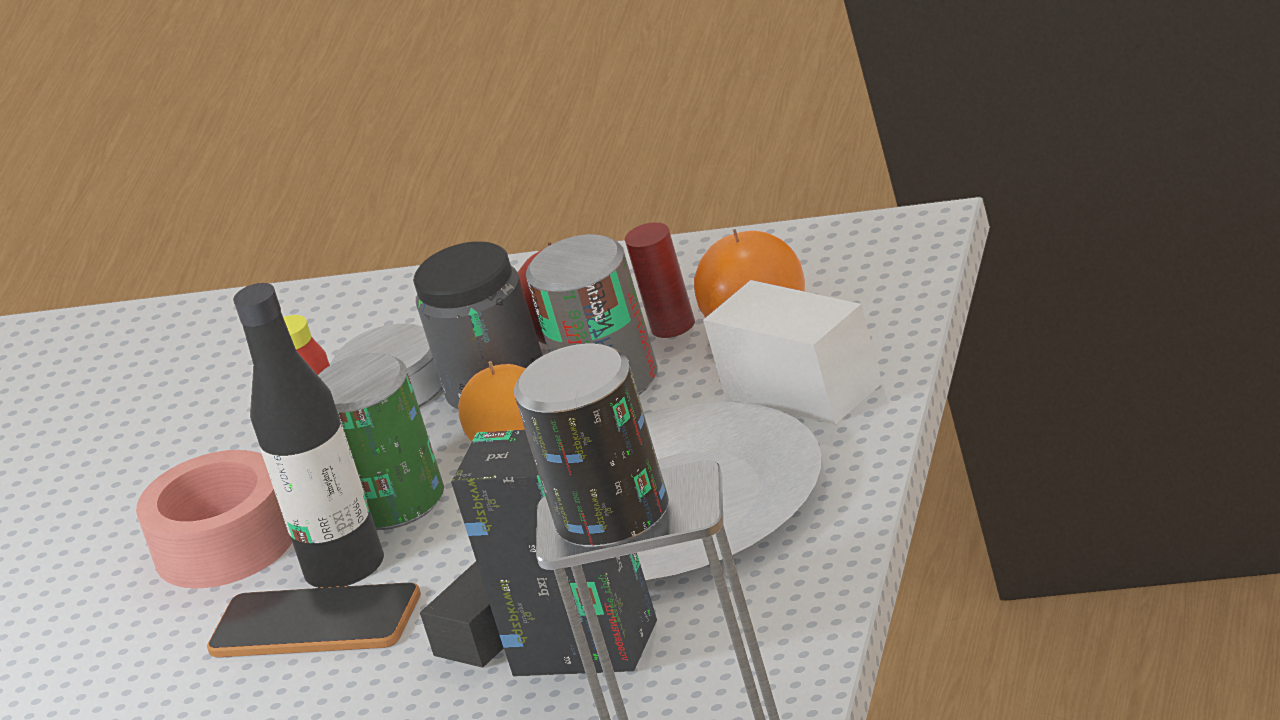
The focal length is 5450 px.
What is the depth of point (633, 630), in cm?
370.4
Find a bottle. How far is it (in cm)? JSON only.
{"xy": [306, 451], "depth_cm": 383.0}
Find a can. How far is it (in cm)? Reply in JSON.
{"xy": [386, 437], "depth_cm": 389.8}
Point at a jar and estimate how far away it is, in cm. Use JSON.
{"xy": [473, 313], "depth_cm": 399.3}
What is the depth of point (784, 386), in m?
3.92
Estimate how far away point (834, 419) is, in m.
3.91
